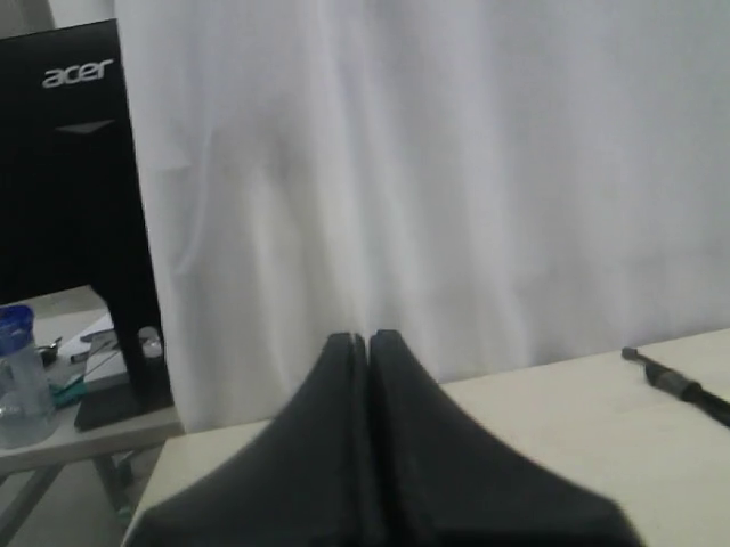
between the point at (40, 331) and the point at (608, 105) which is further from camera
the point at (40, 331)
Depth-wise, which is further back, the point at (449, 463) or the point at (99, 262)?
the point at (99, 262)
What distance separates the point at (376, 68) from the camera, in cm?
approximately 62.4 cm
